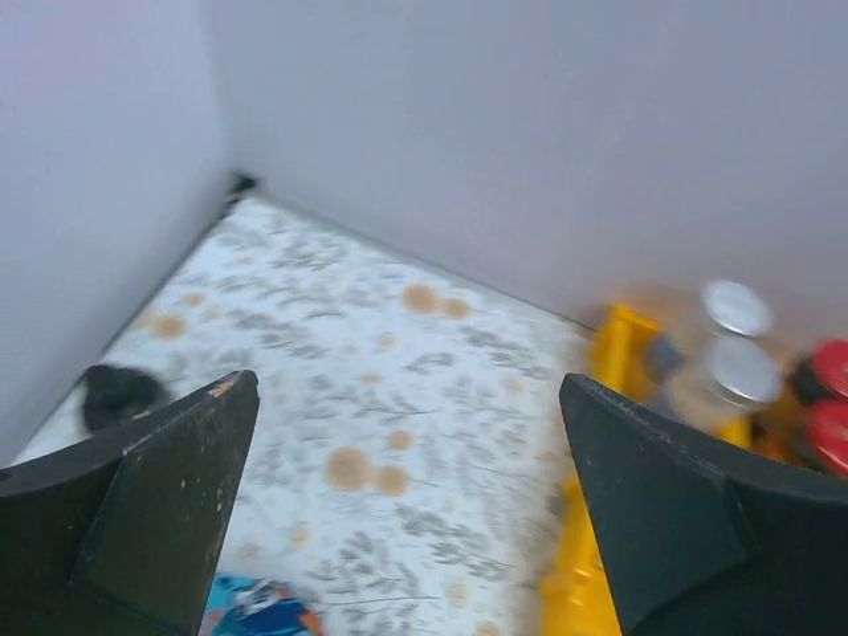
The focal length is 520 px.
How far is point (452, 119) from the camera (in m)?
0.47
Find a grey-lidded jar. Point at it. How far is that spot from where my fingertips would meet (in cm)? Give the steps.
Where the fingertips would meet: pixel (408, 385), depth ≈ 14.9 cm
Grey-lidded jar: pixel (729, 310), depth ≈ 43.1 cm
Forward = object depth - fingertip depth = 43.1 - 14.9 = 28.2 cm
Right of the fingertips ≈ 26.5 cm
Down from the fingertips ≈ -2.8 cm
Total distance = √(forward² + right² + down²) = √(28.2² + 26.5² + (-2.8)²) = 38.8 cm
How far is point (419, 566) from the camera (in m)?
0.43
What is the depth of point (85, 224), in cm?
42.9
